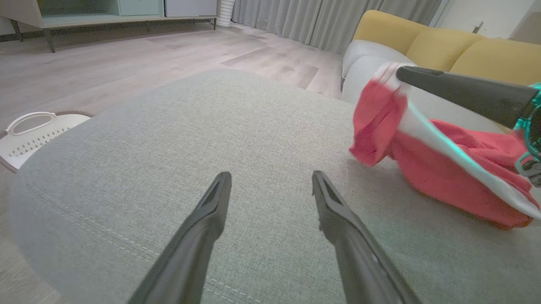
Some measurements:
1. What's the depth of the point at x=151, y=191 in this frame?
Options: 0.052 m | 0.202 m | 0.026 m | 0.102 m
0.202 m
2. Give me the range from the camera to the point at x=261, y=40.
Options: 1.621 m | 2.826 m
2.826 m
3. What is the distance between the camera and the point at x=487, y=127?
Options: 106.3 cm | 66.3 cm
66.3 cm
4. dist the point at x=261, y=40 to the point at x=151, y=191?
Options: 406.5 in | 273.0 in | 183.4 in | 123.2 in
123.2 in
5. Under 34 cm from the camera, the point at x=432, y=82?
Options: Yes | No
Yes
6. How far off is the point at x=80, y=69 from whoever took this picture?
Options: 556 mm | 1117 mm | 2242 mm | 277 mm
1117 mm
